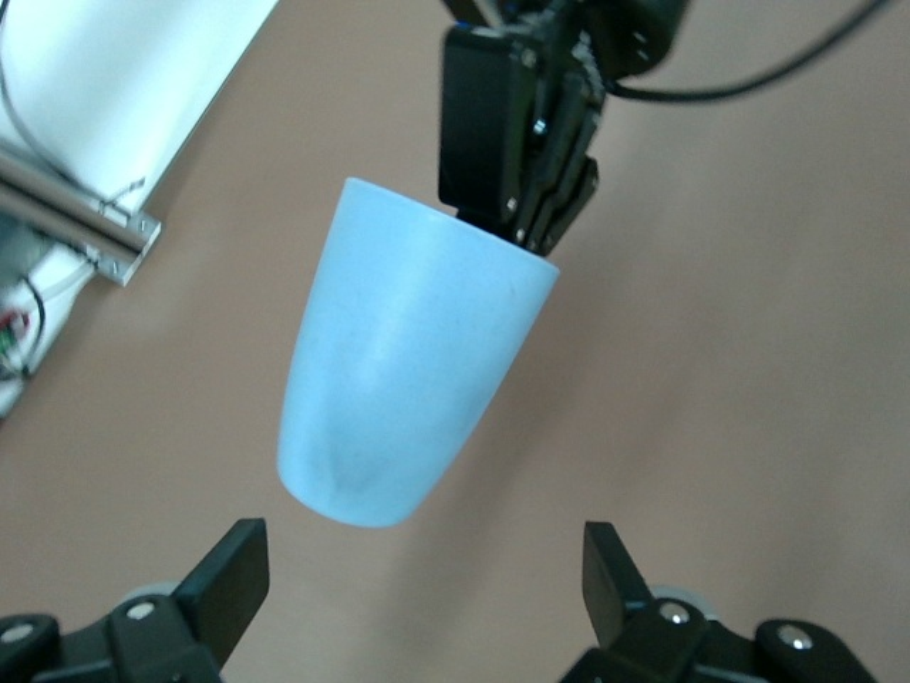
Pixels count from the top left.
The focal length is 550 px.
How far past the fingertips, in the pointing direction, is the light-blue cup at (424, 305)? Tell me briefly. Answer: Looks like 8.0cm.
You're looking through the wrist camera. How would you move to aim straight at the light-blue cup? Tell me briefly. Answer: 0.5cm to the left and 7.4cm up should do it.
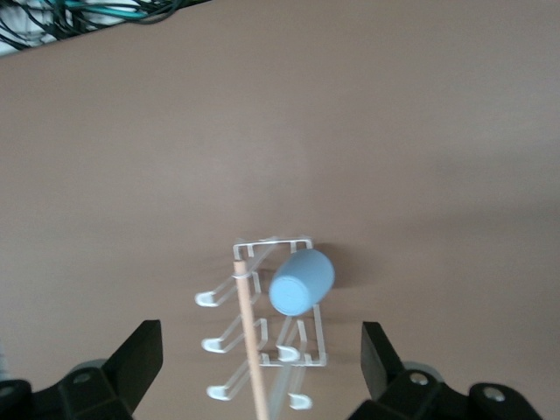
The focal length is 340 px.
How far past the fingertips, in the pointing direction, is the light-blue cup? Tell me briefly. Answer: Looks like 25.8cm.
